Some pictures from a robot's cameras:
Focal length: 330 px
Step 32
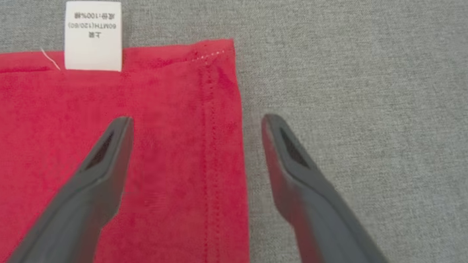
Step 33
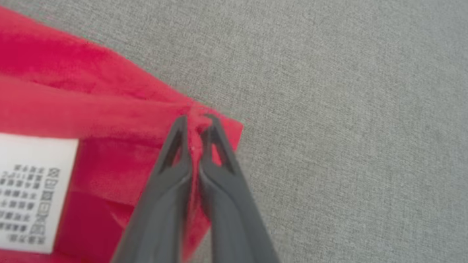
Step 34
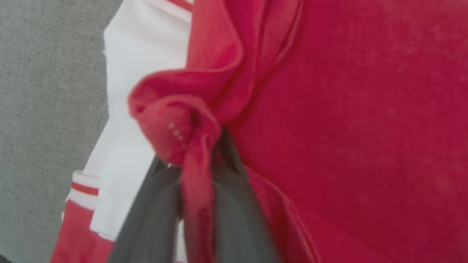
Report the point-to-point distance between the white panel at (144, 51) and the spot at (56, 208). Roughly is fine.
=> 11 centimetres.
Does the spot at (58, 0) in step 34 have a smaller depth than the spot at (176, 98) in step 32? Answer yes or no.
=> No.
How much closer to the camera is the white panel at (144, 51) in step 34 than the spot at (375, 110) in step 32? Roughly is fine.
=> 3 centimetres.
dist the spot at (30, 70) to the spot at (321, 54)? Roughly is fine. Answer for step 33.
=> 17 centimetres.
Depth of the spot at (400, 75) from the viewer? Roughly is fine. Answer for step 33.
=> 23 centimetres.
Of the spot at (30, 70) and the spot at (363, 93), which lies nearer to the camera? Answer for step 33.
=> The spot at (30, 70).
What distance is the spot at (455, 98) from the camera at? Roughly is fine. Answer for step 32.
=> 17 centimetres.
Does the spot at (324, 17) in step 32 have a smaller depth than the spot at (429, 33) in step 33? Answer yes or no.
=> Yes.
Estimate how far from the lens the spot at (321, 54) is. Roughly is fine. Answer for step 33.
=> 21 centimetres.
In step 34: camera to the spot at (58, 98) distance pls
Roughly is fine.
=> 18 centimetres.
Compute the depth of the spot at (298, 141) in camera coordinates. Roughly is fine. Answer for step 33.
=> 19 centimetres.
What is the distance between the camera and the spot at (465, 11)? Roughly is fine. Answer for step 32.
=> 19 centimetres.
